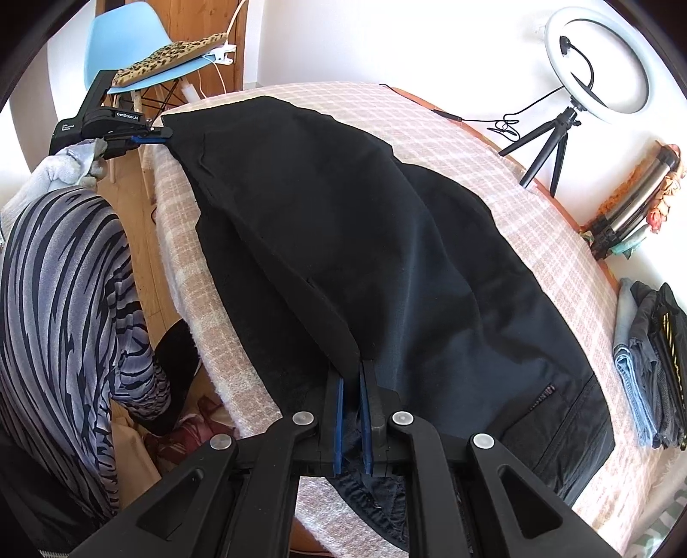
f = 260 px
| camera depth of the point at <445, 125> (centimeters) | 42.0 |
| camera depth of the point at <232, 99> (centimeters) | 36.3 |
| depth offset the point at <449, 128> relative to the point at <429, 215> (centimeters) | 21.9 |
| range to the point at <309, 385> (centimeters) | 14.1 |
| the point at <195, 111> vs the point at <407, 299> nearer | point at <407, 299> |
